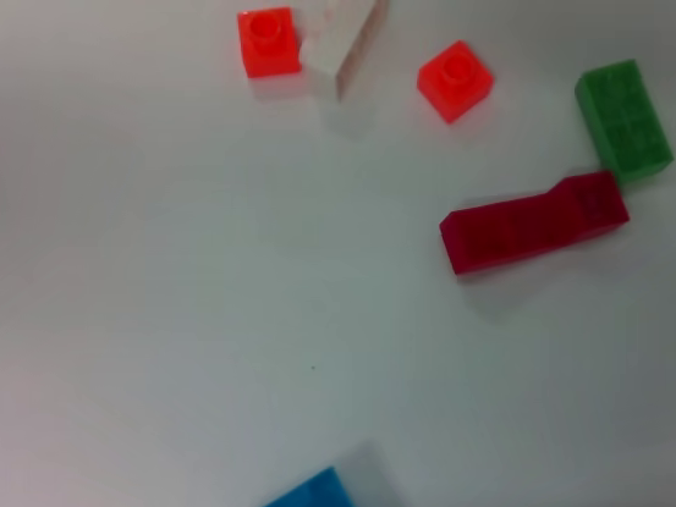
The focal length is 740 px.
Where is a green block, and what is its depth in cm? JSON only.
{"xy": [622, 122], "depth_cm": 20.1}
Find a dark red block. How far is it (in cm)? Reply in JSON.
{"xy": [493, 235], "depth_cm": 19.5}
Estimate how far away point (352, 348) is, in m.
0.20
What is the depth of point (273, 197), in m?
0.21
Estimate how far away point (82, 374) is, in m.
0.20
